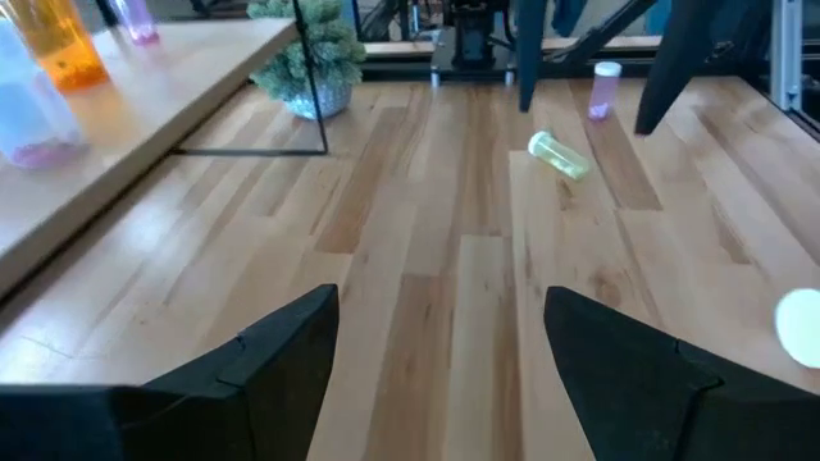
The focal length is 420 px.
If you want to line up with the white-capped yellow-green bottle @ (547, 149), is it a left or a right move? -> right
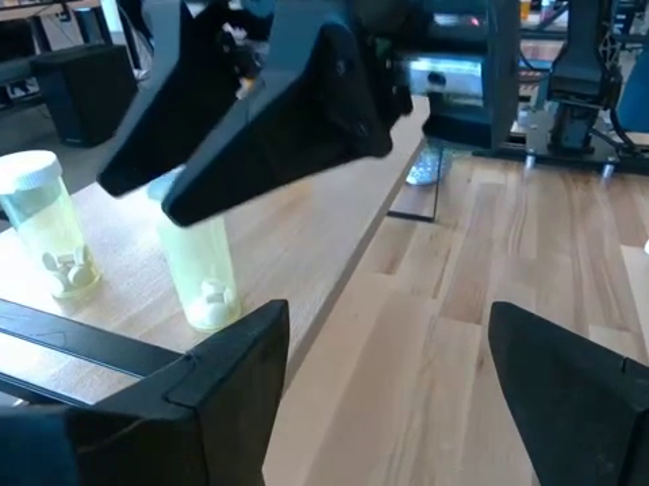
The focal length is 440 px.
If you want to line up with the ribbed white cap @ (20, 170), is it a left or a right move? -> left
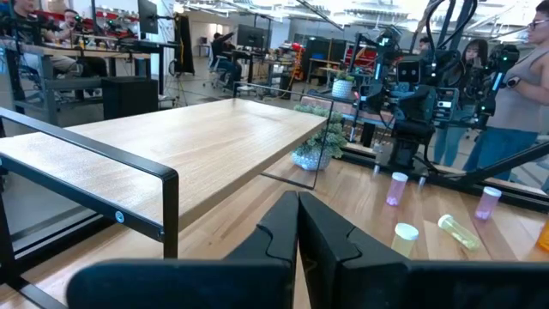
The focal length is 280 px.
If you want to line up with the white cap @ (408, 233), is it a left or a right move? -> right
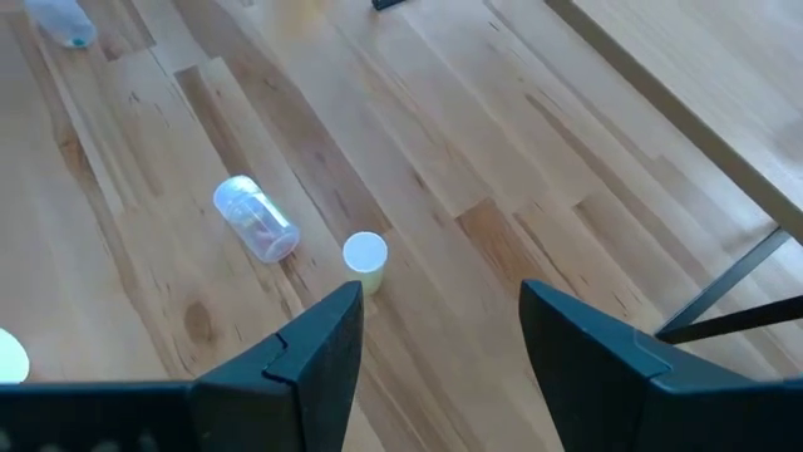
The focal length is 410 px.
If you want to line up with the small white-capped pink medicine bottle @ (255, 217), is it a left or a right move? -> left
